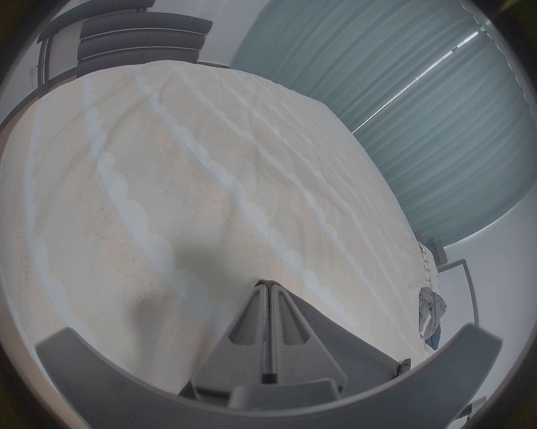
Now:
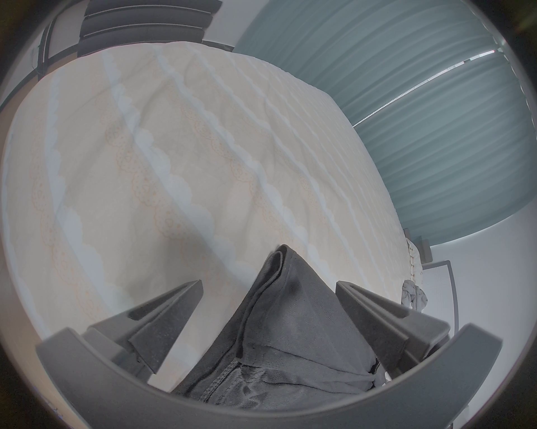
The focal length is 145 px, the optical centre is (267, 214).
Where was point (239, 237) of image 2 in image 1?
[207, 272]
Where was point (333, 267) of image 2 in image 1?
[338, 295]
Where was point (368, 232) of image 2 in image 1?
[378, 244]
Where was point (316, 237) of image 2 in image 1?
[315, 260]
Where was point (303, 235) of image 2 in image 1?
[297, 260]
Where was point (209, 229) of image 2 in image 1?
[169, 264]
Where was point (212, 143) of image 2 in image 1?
[180, 160]
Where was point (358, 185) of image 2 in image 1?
[362, 192]
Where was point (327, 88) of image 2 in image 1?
[321, 98]
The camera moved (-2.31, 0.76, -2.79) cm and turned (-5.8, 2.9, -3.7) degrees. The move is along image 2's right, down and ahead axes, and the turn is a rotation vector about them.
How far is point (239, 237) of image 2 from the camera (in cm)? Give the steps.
Same point in image 1: (207, 272)
Lens distortion: small
Corrected for the turn = (207, 272) rotated by (5.8, -2.9, 3.7) degrees = (197, 253)
Disparity in x = 197 − 239 = -42 px
Pixels from centre = 197 − 267 = -70 px
Depth = (focal length × move right − pixels from centre × move ahead) / disparity = (145 × (-2.31) − (-70) × (-2.79)) / (-42) = (-334.95 − 195.3) / (-42) = -530.25 / (-42) = 12.6 cm
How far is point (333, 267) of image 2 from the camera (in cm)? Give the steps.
Same point in image 1: (338, 295)
Lens distortion: too large to triangulate
Depth by eye ≈ 18.6 cm
